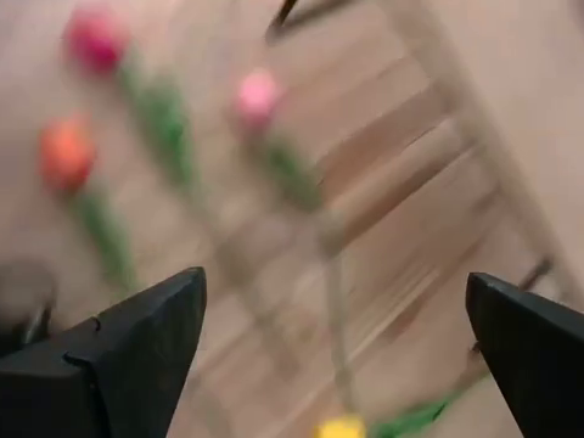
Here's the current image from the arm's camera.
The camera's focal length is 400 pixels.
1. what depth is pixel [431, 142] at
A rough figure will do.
Estimated at 43 cm.
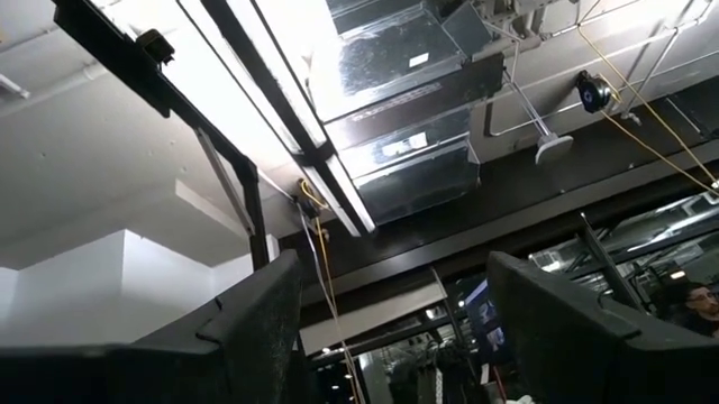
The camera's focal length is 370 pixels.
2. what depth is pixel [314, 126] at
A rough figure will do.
Estimated at 168 cm.
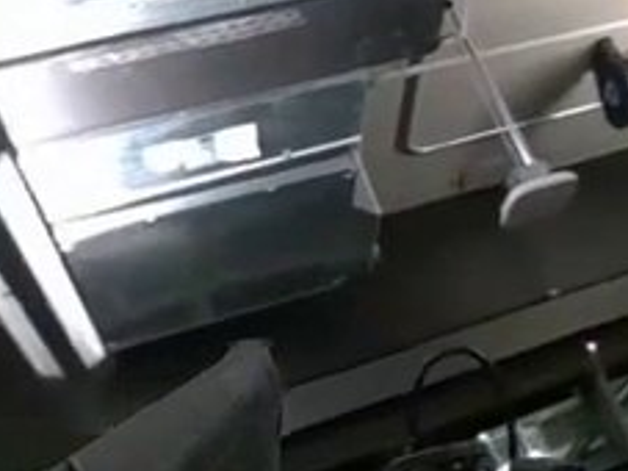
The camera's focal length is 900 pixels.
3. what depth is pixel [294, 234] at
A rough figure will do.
Estimated at 326 cm.
